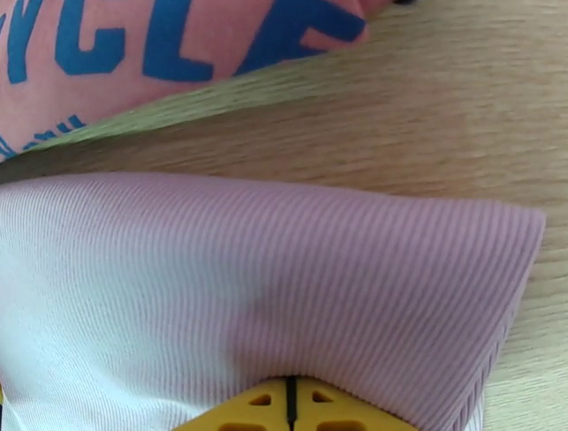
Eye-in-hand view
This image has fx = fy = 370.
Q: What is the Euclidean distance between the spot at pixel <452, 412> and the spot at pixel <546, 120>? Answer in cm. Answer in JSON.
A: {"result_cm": 7.1}
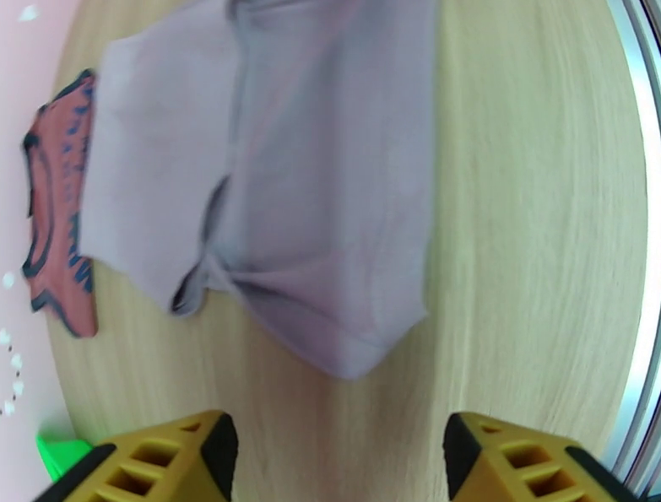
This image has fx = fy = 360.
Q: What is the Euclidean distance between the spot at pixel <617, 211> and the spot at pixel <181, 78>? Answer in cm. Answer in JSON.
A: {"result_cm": 30.4}
